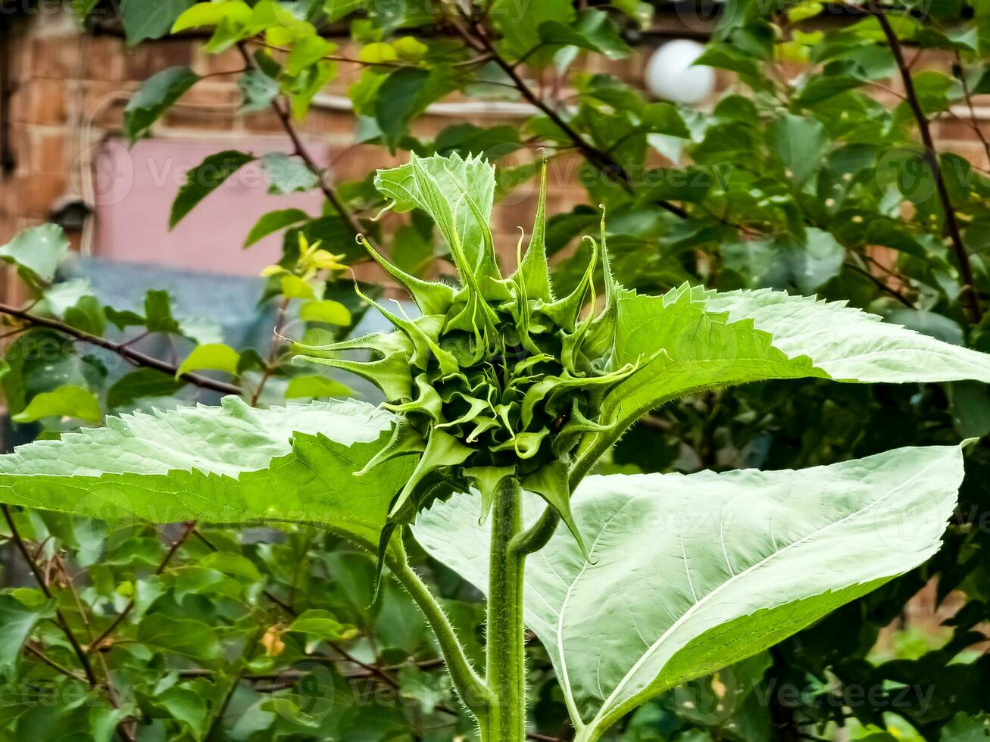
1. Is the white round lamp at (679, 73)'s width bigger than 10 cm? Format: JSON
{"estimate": true}
